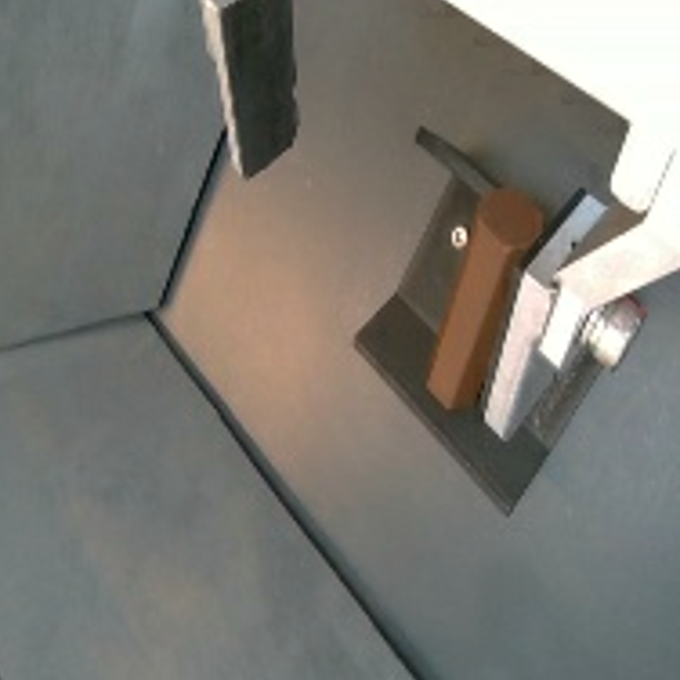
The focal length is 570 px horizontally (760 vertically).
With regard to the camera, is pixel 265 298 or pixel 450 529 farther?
pixel 265 298

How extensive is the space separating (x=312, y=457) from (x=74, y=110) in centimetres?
25.6

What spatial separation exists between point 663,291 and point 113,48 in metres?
0.371

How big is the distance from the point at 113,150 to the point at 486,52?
27.2 cm

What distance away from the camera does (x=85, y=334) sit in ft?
1.561

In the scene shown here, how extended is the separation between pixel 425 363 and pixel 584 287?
23.8cm

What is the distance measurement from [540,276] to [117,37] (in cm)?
37.8

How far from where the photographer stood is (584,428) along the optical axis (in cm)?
31.9

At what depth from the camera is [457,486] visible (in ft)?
1.176

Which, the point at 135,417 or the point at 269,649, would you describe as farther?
the point at 135,417

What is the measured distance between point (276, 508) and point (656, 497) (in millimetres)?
248

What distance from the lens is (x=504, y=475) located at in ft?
1.028

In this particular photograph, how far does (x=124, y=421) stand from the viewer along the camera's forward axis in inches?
17.52

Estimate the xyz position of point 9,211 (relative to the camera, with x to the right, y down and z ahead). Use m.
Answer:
(-0.253, -0.074, 0.434)

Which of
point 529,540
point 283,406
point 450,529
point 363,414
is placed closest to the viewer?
point 529,540

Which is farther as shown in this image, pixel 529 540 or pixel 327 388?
pixel 327 388

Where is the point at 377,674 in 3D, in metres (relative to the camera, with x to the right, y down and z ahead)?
(0.025, 0.167, 0.369)

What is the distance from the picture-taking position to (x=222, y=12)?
0.449 ft

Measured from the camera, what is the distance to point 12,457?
0.433 meters

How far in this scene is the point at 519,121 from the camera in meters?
0.329

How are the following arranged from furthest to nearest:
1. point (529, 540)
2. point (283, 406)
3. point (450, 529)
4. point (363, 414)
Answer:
point (283, 406), point (363, 414), point (450, 529), point (529, 540)

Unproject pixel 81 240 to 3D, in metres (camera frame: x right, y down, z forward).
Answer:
(-0.204, -0.059, 0.448)

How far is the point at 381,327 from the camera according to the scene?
1.157 feet
